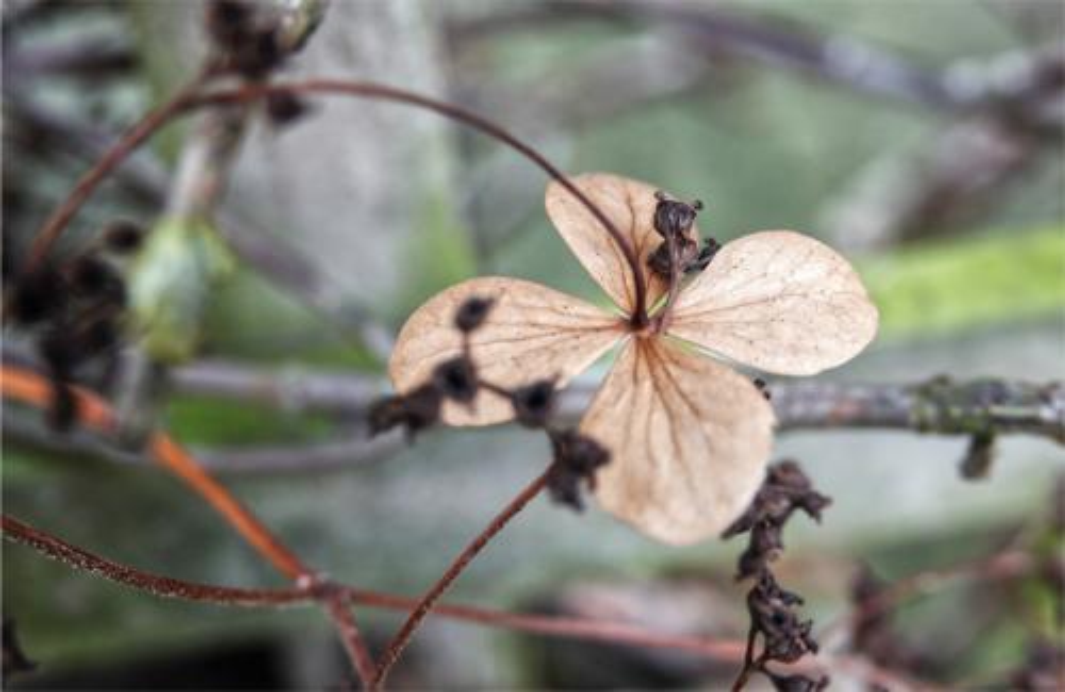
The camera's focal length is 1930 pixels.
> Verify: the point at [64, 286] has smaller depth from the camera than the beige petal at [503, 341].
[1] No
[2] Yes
1
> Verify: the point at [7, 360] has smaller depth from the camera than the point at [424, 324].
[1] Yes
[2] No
2
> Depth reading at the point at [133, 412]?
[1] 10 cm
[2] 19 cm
2
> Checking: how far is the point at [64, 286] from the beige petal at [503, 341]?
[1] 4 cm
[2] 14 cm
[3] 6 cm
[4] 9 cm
3
